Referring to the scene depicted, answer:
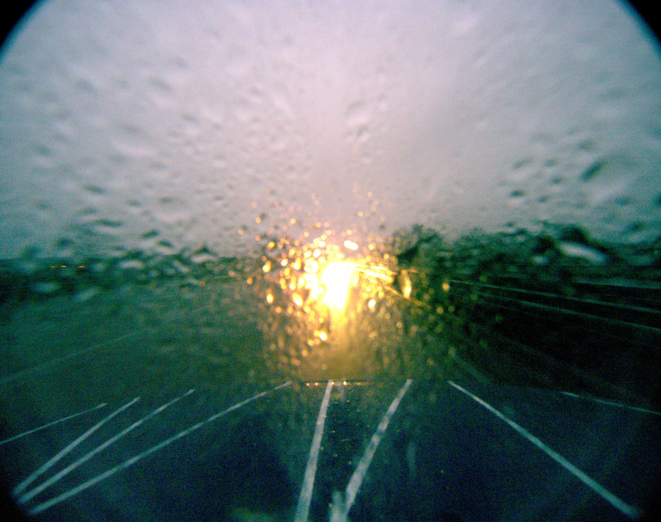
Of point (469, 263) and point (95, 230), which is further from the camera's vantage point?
point (469, 263)

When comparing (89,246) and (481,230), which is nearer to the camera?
(89,246)

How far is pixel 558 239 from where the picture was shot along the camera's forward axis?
42380 millimetres

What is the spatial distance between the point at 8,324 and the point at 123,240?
19.8 m

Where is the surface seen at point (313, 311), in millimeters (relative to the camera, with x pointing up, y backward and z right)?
(-1632, -7855, -623)

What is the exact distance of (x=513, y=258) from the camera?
172 feet

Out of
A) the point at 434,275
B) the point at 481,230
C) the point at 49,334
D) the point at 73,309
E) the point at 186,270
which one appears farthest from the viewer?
the point at 481,230

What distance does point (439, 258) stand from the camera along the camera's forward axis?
148 ft

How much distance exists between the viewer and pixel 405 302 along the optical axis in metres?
9.15

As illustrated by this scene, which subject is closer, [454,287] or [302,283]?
[454,287]

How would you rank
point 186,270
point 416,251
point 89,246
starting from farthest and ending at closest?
1. point 416,251
2. point 186,270
3. point 89,246

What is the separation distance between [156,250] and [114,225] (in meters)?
9.47

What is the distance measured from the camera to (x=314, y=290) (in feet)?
45.0

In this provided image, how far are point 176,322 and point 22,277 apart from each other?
69.3 feet

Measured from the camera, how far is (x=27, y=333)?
6.48 metres

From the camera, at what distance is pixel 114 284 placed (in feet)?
77.3

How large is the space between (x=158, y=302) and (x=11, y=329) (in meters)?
4.35

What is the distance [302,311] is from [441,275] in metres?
5.36

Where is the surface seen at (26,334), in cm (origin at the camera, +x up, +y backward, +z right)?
(-195, -636, -836)

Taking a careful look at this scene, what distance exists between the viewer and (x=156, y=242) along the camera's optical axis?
31994 mm

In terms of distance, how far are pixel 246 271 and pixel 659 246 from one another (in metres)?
133

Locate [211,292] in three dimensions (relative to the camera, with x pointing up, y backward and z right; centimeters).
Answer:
(-179, -1412, -732)

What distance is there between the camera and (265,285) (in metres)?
17.4
